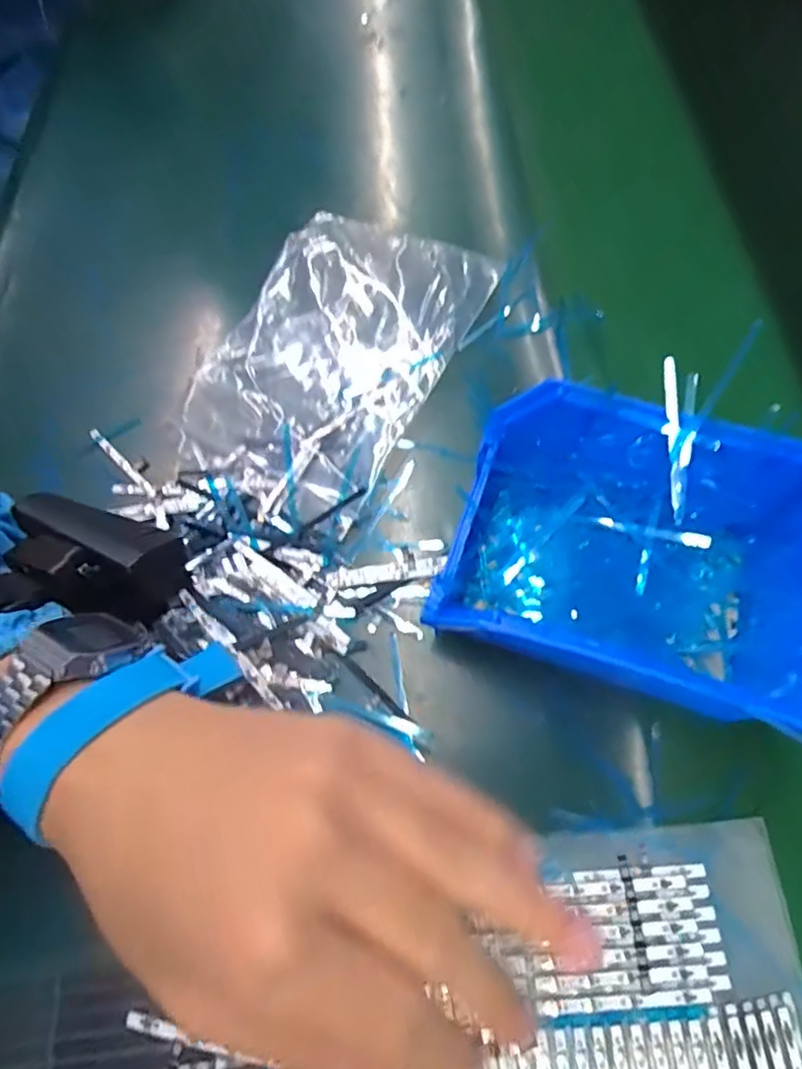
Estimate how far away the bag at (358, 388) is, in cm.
34.0
